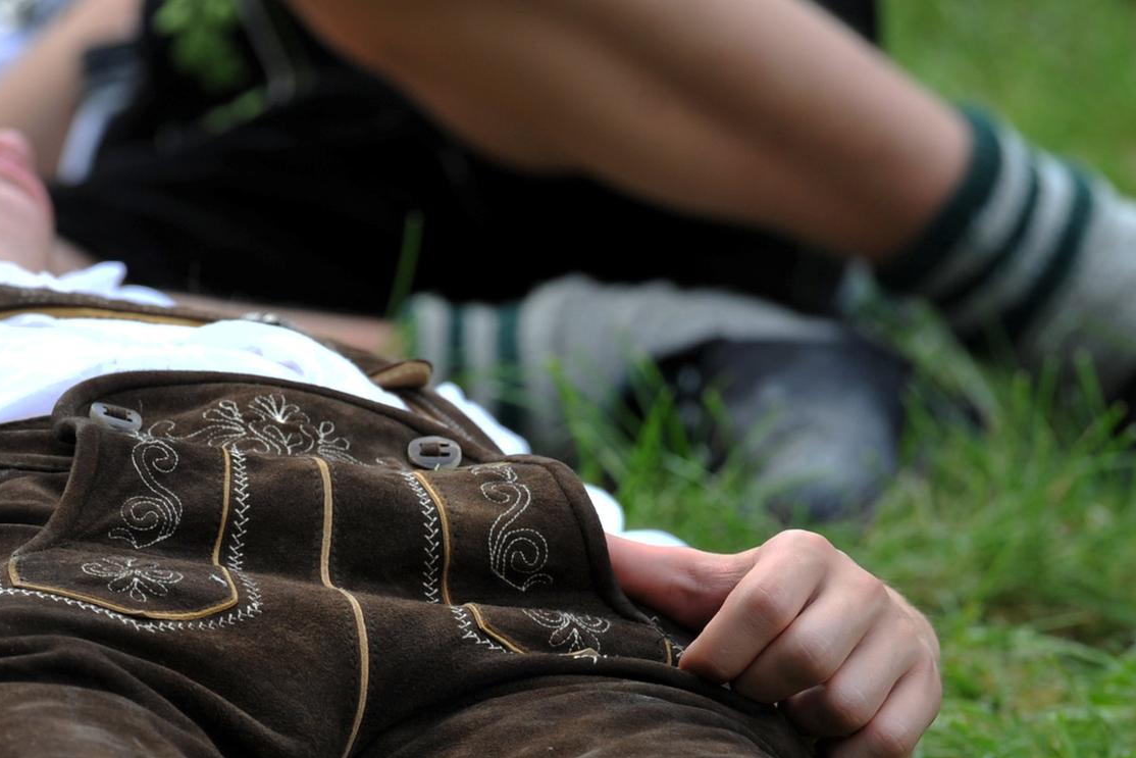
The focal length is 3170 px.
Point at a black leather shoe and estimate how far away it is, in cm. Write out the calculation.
Location: (804, 417)
Opposite edges: (671, 396), (976, 425)
Size in pixels = sqrt((976 - 671)^2 + (425 - 396)^2) = 306 px
Real size: about 17.6 cm
Depth = focal length * real size / size in pixels = 3170 * 17.6 / 306 = 182.3 cm
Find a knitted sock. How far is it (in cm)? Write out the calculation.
Location: (578, 341)
Opposite edges: (414, 356), (822, 319)
Size in pixels = sqrt((822 - 414)^2 + (356 - 319)^2) = 410 px
Real size: about 24.4 cm
Depth = focal length * real size / size in pixels = 3170 * 24.4 / 410 = 188.7 cm
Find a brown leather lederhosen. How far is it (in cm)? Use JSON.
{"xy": [271, 741], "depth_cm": 110.8}
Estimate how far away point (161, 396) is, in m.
1.256
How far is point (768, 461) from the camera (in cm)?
178.2
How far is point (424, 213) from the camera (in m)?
2.024
